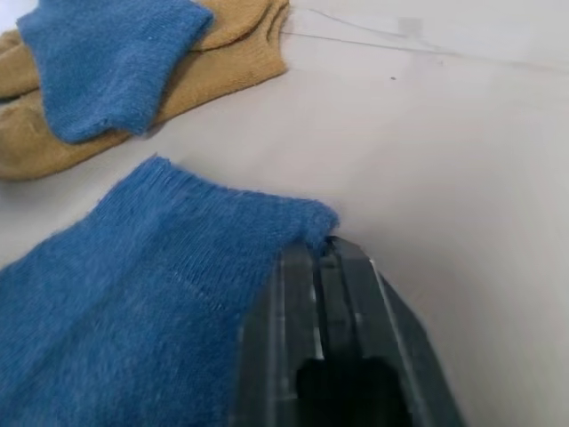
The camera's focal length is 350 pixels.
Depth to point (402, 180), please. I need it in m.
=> 0.108 meters
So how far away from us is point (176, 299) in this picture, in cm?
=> 9.0 centimeters
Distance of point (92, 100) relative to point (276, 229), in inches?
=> 4.1 inches
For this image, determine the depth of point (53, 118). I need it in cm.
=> 14.5 centimeters
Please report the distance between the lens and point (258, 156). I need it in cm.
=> 12.3 centimeters
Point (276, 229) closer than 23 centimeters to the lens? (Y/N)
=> Y
